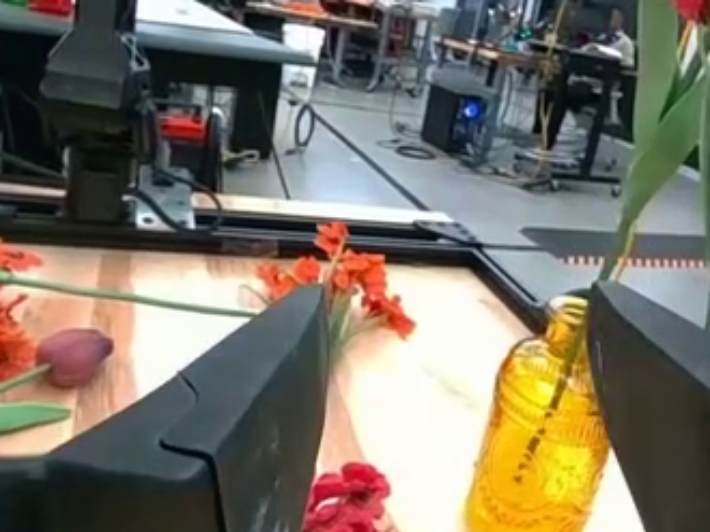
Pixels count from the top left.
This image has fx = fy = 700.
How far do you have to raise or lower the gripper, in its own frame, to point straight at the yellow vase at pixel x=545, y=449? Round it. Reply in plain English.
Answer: Target offset 18 centimetres down.
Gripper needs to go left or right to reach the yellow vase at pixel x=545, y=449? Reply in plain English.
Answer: right
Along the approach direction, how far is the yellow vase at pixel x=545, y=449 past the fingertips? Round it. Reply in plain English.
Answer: Roughly 18 centimetres ahead of the tips.
